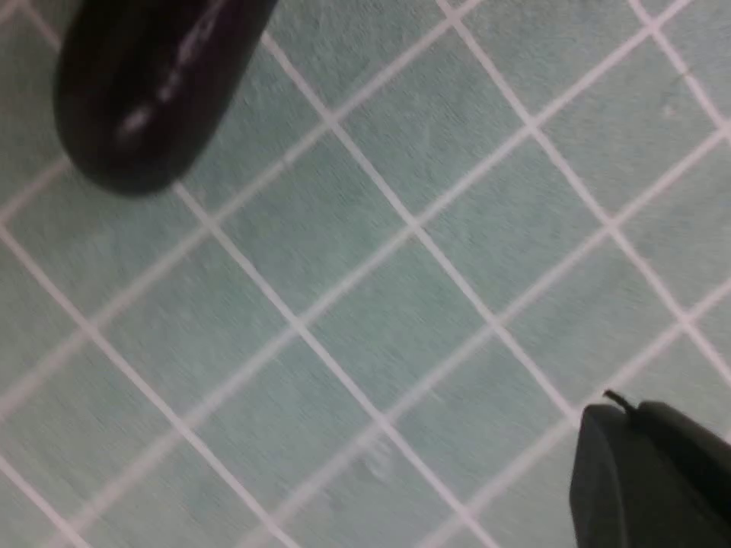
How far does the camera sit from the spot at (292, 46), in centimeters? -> Approx. 20.5 cm.
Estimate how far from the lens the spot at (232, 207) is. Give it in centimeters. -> Approx. 20.6 cm.
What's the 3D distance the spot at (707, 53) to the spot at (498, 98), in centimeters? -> Approx. 6.7 cm.
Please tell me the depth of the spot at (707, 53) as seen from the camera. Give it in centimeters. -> Approx. 21.5 cm.
